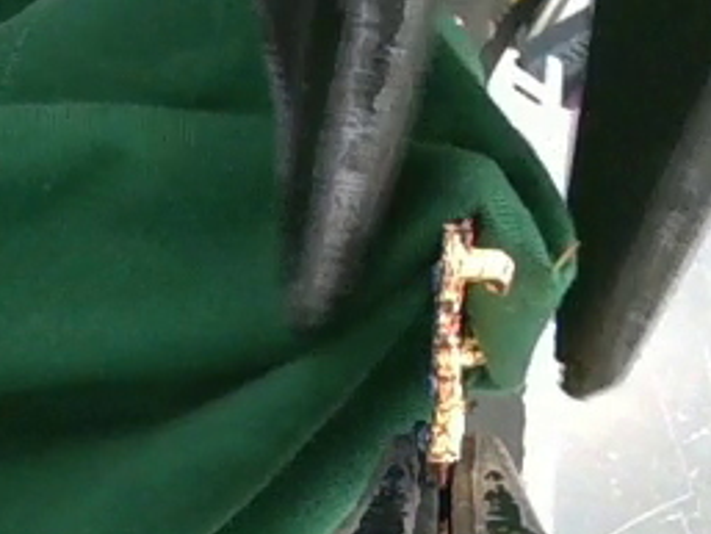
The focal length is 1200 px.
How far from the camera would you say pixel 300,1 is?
~14.9 centimeters

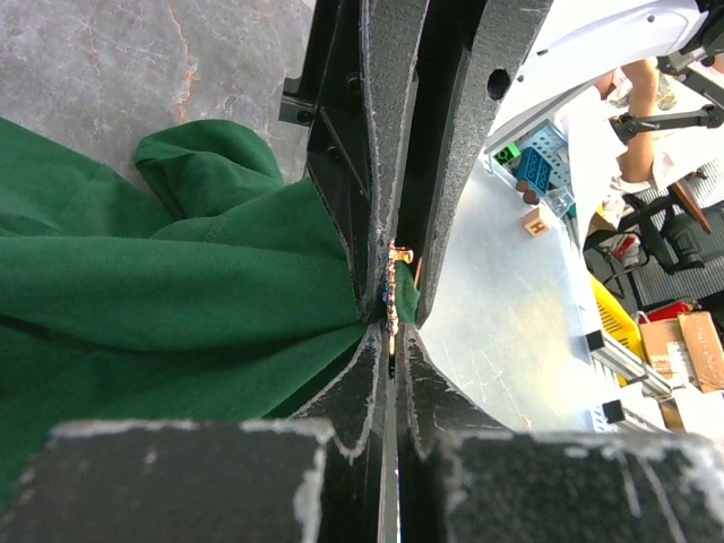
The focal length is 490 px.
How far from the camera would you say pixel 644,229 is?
~344.5 centimeters

